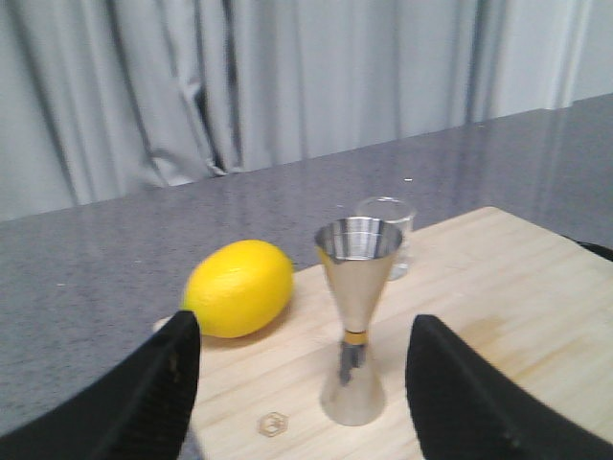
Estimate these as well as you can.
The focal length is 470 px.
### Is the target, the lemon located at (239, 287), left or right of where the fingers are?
For the lemon located at (239, 287), it's left.

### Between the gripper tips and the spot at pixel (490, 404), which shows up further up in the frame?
In the frame, the gripper tips appear further up.

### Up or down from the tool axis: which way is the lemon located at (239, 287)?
For pointing at the lemon located at (239, 287), the required vertical shift in the tool frame is down.

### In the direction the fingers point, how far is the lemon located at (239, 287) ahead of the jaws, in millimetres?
The lemon located at (239, 287): 190 mm.

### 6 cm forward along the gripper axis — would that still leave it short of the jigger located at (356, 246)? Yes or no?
yes

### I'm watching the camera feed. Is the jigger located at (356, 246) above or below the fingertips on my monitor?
The jigger located at (356, 246) appears above the fingertips in the image.

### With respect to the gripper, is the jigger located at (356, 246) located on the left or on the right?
It's right for the jigger located at (356, 246).

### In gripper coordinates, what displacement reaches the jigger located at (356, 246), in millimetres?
Shift 30 mm right, 40 mm down and 143 mm forward.

